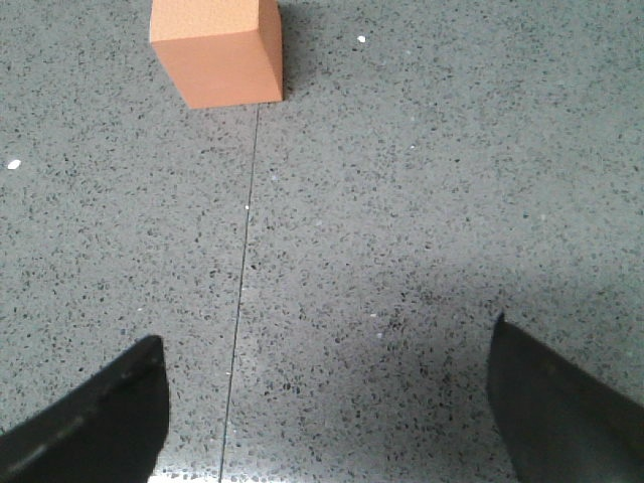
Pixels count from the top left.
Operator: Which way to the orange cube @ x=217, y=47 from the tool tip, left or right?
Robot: Left.
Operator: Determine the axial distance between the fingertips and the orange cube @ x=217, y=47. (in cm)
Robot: 18.4 centimetres.
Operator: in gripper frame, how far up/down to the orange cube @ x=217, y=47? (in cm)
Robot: 6.9 centimetres up.
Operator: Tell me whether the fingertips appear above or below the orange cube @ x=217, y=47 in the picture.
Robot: Below.
